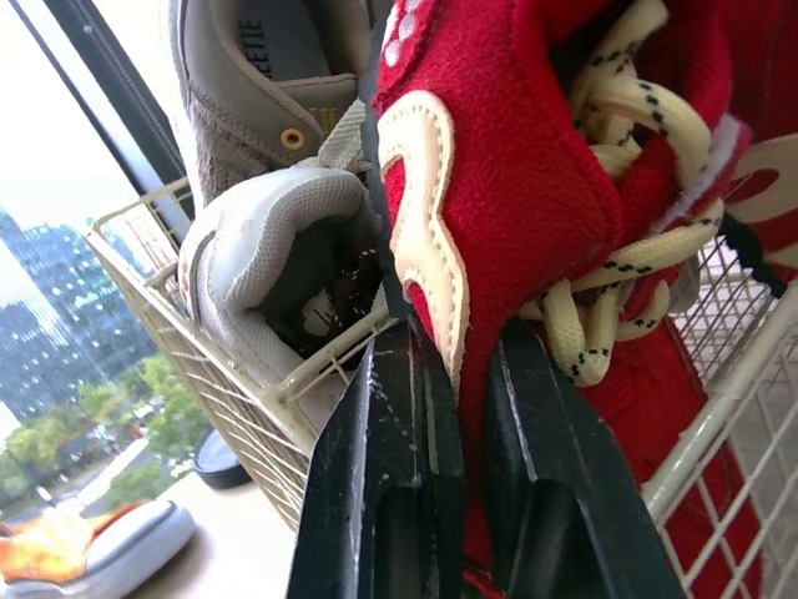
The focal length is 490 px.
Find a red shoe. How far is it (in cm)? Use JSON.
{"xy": [511, 217], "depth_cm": 7.0}
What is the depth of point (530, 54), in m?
0.068
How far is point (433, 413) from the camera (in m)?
0.066
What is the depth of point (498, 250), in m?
0.071
